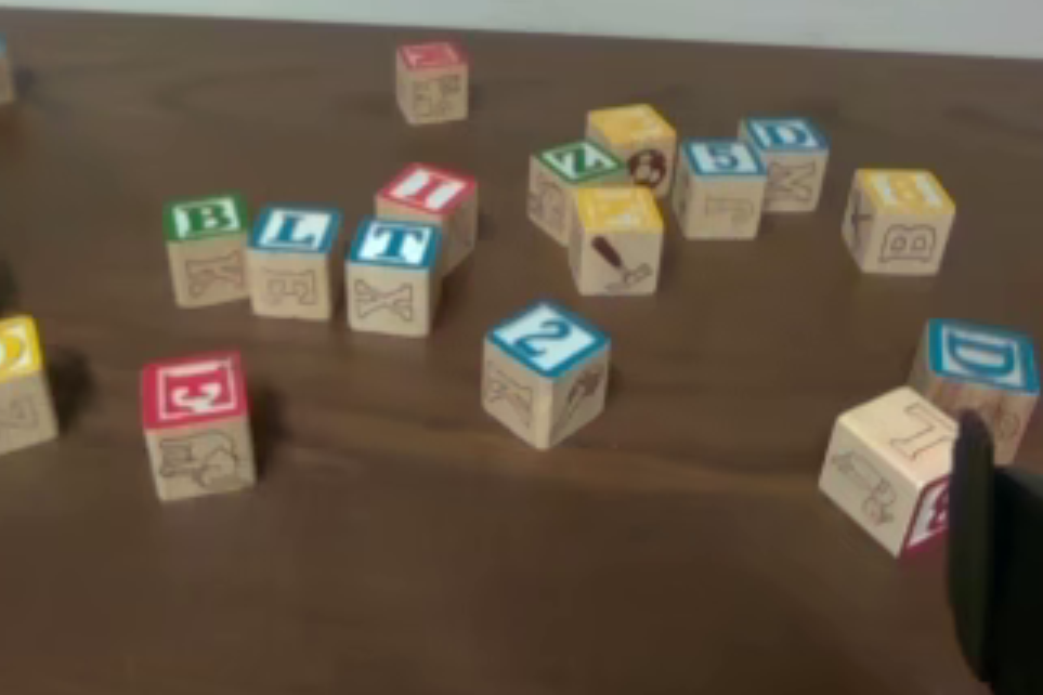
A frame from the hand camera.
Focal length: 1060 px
The block at pixel 196,391 measures 0.03 m across.
As the crow flies, the yellow-faced cube at pixel 895,219 to the block at pixel 196,391 is 0.27 m.
Measured from the camera, the closer of the yellow-faced cube at pixel 895,219 and the block at pixel 196,391 is the block.
